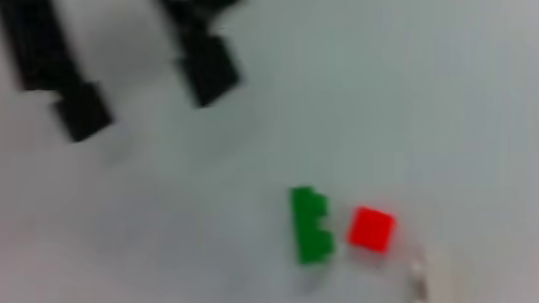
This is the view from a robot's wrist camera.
> With the wrist camera held in place, toward which side should the red square at x=371, y=229 be moved to centre it horizontally in the image?
A. left
B. right
A
> Is the width of the red square at x=371, y=229 shorter than 0.03 metres?
A. No
B. Yes
B
